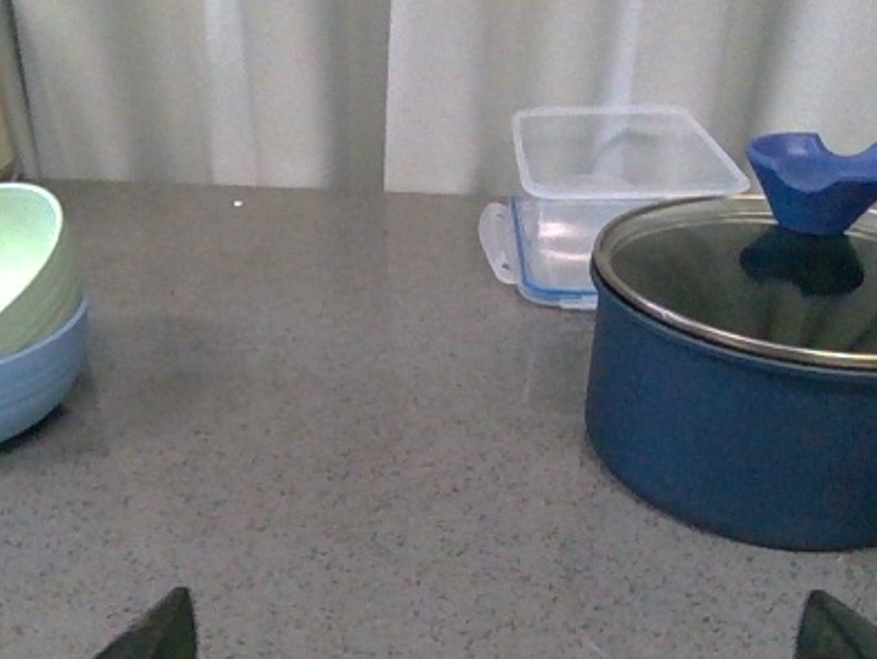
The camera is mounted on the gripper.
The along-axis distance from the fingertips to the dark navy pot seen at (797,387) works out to 19 cm.
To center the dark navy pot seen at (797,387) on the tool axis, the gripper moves 12 cm right and 7 cm down.
